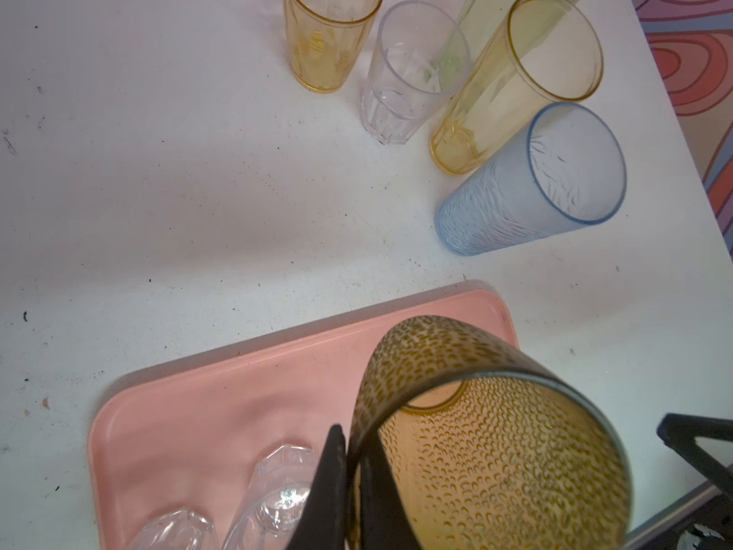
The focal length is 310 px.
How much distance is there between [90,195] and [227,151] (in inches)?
4.66

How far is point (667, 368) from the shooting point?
0.40 metres

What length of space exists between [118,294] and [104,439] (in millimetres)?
104

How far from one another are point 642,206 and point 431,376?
1.663ft

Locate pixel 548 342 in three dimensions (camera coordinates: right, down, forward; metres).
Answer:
(0.201, 0.070, 0.355)

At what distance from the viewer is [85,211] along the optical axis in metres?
0.25

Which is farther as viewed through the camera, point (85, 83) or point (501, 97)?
point (85, 83)

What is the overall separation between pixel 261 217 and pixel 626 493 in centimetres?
28.2

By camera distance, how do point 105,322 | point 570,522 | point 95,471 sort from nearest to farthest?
point 570,522 → point 95,471 → point 105,322

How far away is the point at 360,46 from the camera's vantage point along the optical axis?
270 mm

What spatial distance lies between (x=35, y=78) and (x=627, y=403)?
0.67 m

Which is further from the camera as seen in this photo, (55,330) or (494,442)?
(55,330)

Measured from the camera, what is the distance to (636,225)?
42.0 centimetres

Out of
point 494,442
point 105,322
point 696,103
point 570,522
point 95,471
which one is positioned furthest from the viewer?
point 696,103

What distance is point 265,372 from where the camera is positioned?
10.47 inches

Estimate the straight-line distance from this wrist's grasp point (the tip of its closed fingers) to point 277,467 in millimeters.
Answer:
205

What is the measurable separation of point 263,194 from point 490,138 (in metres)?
0.21

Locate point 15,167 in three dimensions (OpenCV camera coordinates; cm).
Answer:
(-28.9, -8.3, 23.6)

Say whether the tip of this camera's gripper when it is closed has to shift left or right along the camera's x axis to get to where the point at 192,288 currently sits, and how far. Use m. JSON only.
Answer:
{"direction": "left", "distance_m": 0.147}

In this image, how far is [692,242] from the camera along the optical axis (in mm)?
444

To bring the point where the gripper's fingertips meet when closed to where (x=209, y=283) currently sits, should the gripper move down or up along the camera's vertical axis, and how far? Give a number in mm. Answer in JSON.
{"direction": "up", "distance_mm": 42}

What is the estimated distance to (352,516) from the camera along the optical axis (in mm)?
65

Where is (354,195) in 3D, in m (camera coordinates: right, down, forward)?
(-0.013, -0.077, 0.316)

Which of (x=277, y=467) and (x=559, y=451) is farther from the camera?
(x=277, y=467)

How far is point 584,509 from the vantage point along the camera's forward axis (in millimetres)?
89

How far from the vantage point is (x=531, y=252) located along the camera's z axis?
36.7 centimetres

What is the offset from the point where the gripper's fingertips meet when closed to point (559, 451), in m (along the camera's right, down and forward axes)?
(0.065, 0.001, 0.004)
